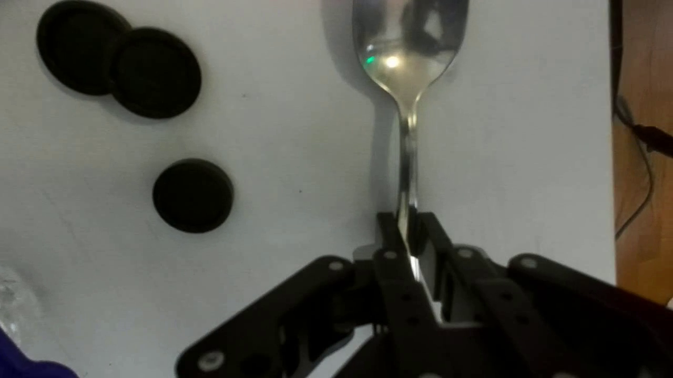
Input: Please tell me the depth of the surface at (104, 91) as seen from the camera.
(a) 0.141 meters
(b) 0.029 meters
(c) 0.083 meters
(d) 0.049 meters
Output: (a)
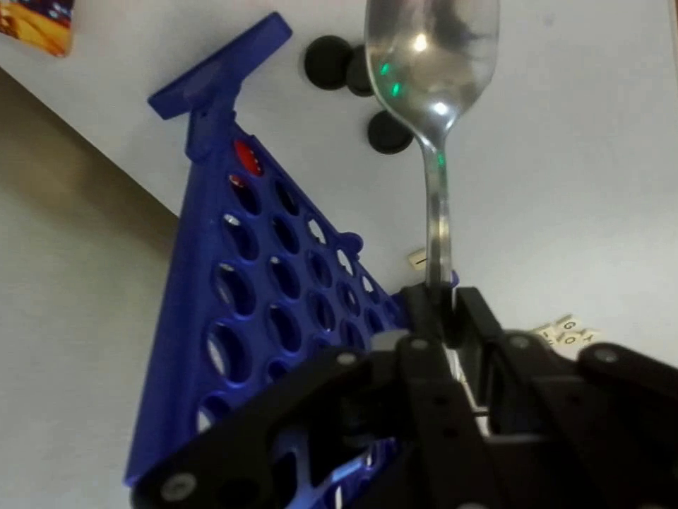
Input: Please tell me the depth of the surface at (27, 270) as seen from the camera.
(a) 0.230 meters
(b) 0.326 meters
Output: (b)
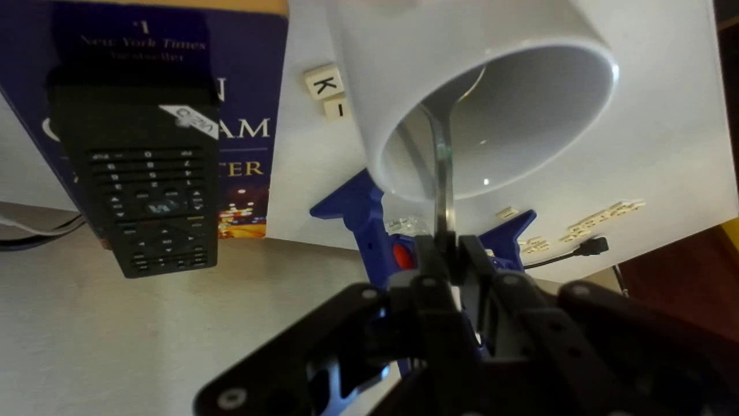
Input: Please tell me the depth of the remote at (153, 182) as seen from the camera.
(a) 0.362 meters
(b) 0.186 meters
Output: (b)
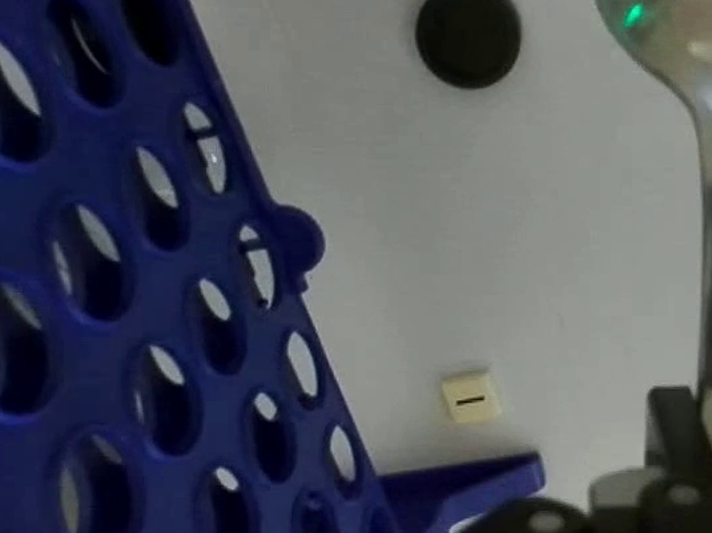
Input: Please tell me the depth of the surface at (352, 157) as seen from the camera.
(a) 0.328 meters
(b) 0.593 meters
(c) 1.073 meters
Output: (a)
